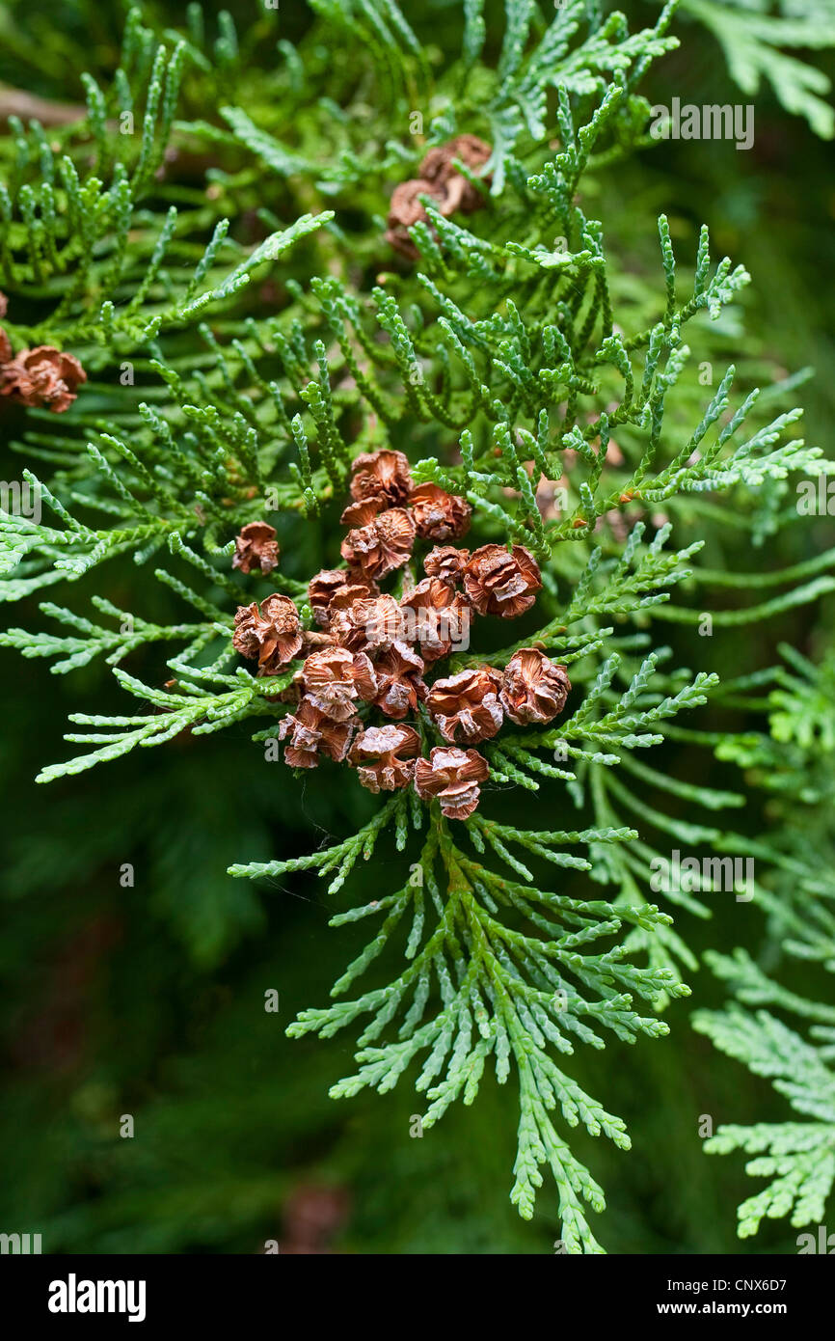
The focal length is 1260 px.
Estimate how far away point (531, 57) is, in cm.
18.2
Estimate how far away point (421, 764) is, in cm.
14.5
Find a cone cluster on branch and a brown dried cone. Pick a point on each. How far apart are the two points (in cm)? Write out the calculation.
Cone cluster on branch: at (398, 642), depth ≈ 14.6 cm
Brown dried cone: at (436, 618), depth ≈ 14.9 cm
Offset across the image ≈ 0.5 cm
Depth offset = 14.9 - 14.6 = 0.3 cm
Distance = √(offset across the image² + depth offset²) = √(0.5² + 0.3²) = 0.6 cm
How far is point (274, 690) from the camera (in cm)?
14.9
